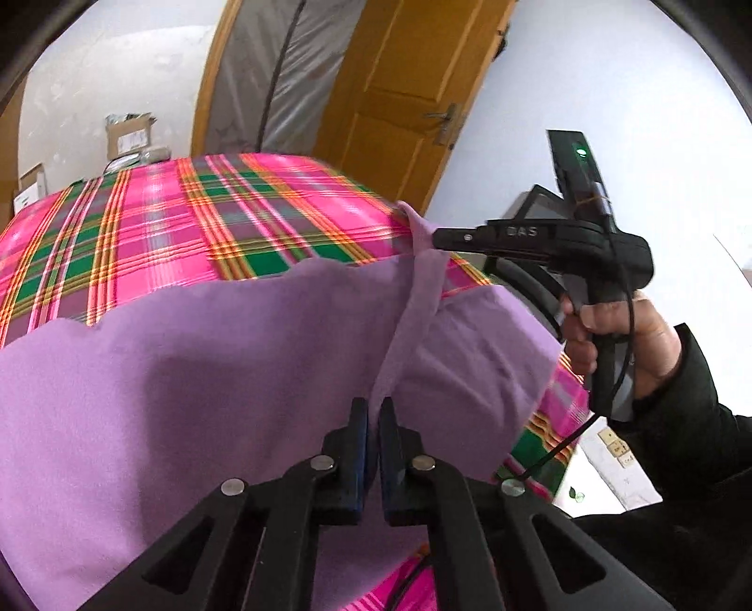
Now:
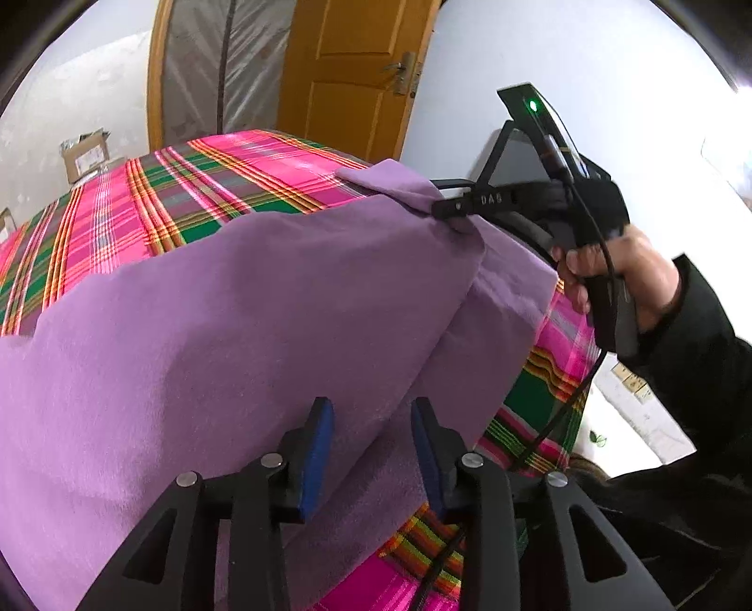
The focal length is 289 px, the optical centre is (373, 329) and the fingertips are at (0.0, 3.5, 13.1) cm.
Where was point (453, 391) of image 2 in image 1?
[474, 439]
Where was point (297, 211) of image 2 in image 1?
[350, 260]
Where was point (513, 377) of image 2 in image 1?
[519, 433]
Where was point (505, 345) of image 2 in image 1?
[515, 407]
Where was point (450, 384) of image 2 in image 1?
[472, 434]
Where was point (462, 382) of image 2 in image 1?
[481, 434]
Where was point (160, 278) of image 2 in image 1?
[237, 305]
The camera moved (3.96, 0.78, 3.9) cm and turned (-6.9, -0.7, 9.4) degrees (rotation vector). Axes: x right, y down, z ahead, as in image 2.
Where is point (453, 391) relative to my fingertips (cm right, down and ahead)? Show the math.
In image 1: (474, 439)
Lens distortion: too large to triangulate
Depth: about 15.0 cm
Right of the camera: about 4.3 cm
Down from the camera: about 3.3 cm
From the fingertips = (right, down, depth) - fingertips = (4.3, 3.3, 15.0) - (0.0, 3.5, 13.1) = (4.3, -0.2, 1.9) cm
If I closed now, would that point be between the fingertips? no
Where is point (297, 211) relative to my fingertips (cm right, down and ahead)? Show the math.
In image 1: (350, 260)
Lens distortion: too large to triangulate
Depth: about 25.8 cm
Right of the camera: about -7.4 cm
Down from the camera: about -11.5 cm
From the fingertips = (right, down, depth) - fingertips = (-7.4, -11.5, 25.8) - (0.0, 3.5, 13.1) = (-7.4, -15.0, 12.7) cm
If I closed now, would that point be between the fingertips? no
